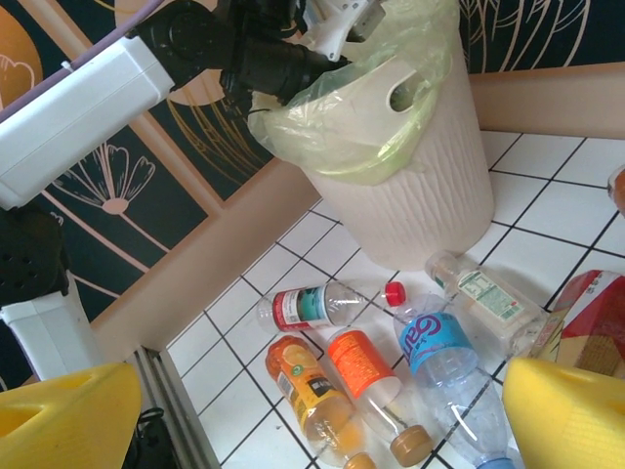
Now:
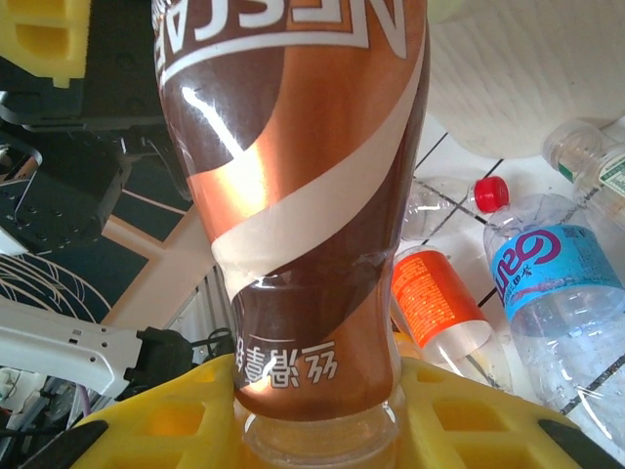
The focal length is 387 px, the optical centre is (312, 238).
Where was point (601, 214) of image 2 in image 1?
[460, 308]
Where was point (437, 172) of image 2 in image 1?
[354, 276]
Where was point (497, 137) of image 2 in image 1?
[397, 256]
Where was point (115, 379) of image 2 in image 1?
hidden
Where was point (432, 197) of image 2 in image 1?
[352, 294]
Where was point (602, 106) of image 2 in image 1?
[456, 243]
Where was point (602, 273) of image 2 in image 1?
[463, 341]
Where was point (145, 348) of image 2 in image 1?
hidden
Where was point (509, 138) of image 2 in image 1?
[404, 257]
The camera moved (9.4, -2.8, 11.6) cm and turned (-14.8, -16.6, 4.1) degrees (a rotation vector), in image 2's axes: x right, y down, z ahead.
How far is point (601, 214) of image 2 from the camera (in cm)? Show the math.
Same point in image 1: (460, 308)
Lens distortion: small
With the camera's turn undone = (460, 308) rotated by (14.8, 16.6, -4.1) degrees = (609, 193)
Parallax in y = 193 - 214 = -21 px
Pixels from centre = 193 - 238 = -45 px
Depth = (focal length × move down - pixels from centre × move ahead) / parallax = (387 × (-2.8) - (-45) × 11.6) / (-21) = (-1083.6 - (-522)) / (-21) = -561.6 / (-21) = 26.7 cm
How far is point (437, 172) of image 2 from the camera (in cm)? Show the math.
Same point in image 1: (354, 276)
Lens distortion: small
With the camera's turn undone = (354, 276) rotated by (14.8, 16.6, -4.1) degrees = (475, 166)
Parallax in x = 475 - 437 = 38 px
Pixels from centre = 475 - 312 = 163 px
Depth = (focal length × move right - pixels from centre × move ahead) / parallax = (387 × 9.4 - 163 × 11.6) / 38 = (3637.8 - 1890.8) / 38 = 1747 / 38 = 46.0 cm
